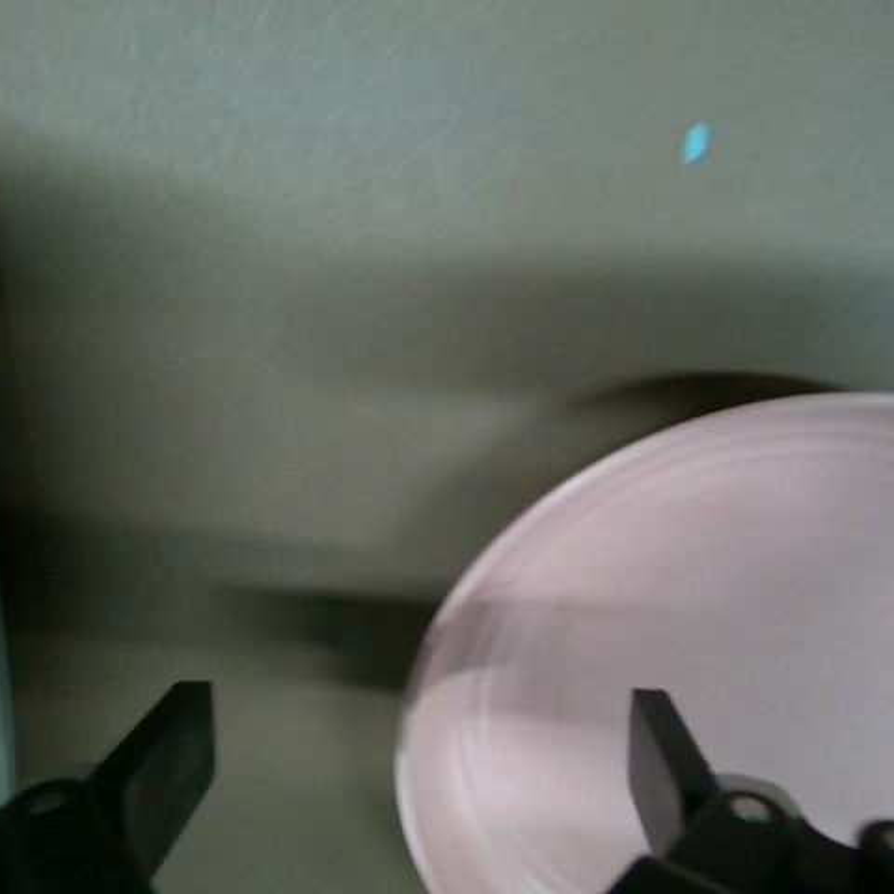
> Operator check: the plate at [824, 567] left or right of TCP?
To line up with the plate at [824, 567], the gripper must shift right.
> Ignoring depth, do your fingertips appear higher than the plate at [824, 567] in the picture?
No.
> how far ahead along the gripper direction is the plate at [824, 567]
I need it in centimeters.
Looking down the gripper's axis, the fingertips are behind the plate at [824, 567] by 1.8 centimeters.
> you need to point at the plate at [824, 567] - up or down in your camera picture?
As shown by the wrist cam, the gripper reaches the plate at [824, 567] in aim by moving up.
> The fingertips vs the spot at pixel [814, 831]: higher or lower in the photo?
In the photo, the fingertips appear higher than the spot at pixel [814, 831].
